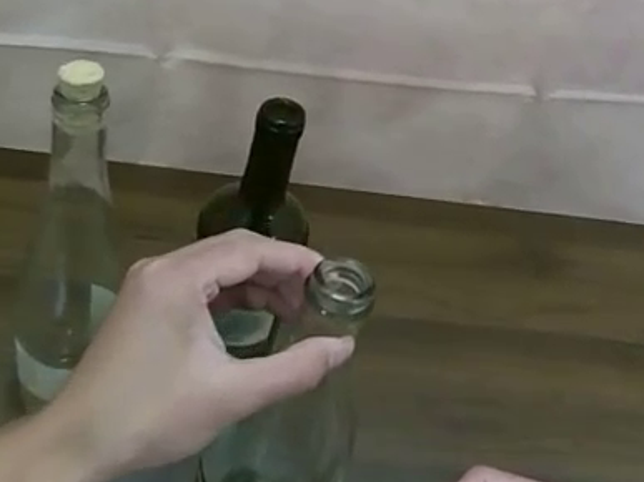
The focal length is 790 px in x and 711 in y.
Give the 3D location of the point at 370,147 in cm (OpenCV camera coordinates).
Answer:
(4.7, -10.0, 76.1)

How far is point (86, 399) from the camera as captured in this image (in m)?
0.323

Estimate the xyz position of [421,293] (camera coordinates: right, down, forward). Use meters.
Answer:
(0.090, 0.051, 0.761)

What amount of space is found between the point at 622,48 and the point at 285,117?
0.375 metres

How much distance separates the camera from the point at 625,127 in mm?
762

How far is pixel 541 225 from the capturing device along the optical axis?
88.0 cm

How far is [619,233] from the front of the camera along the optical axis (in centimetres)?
89.8

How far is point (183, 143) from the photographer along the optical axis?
76.1 cm

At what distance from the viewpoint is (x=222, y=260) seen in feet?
1.124

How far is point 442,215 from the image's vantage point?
84.4cm

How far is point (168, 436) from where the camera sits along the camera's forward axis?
330mm

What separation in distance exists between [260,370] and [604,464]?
16.91 inches

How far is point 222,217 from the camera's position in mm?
514

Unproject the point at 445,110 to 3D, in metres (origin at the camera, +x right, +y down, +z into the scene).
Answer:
(0.114, -0.133, 0.724)
